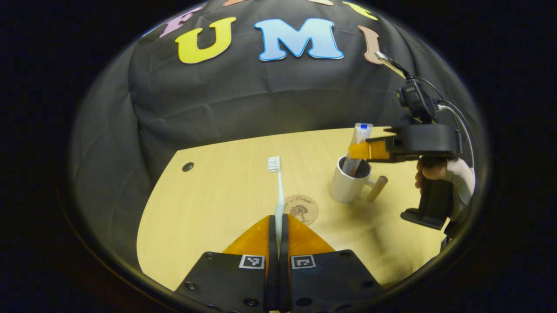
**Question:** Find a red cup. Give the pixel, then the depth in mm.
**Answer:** not in this picture

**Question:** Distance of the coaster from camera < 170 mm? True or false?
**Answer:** false

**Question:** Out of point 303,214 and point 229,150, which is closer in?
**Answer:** point 303,214

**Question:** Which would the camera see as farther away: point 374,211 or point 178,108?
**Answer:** point 178,108

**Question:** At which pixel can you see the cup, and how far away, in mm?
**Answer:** 347,184, 255 mm

